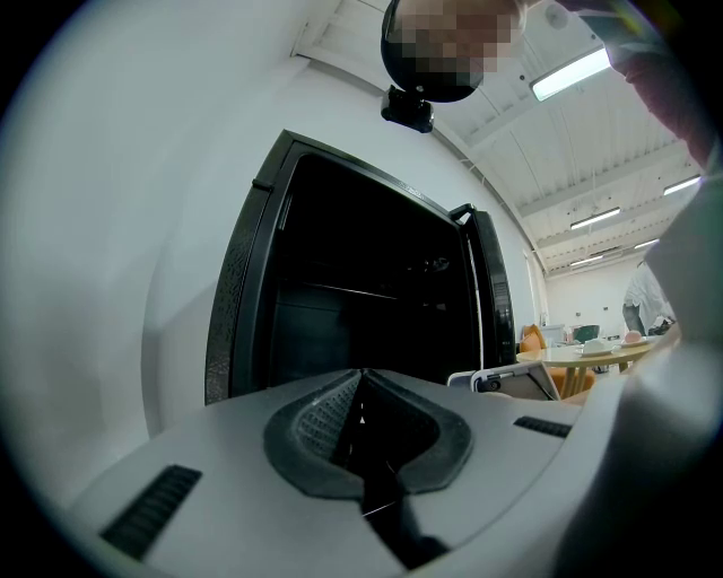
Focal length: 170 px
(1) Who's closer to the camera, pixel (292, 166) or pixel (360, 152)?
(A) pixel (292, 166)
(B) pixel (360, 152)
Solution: (A)
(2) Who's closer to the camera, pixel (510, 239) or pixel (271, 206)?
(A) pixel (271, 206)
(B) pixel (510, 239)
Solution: (A)
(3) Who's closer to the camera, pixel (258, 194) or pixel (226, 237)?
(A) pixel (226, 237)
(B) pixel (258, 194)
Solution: (B)
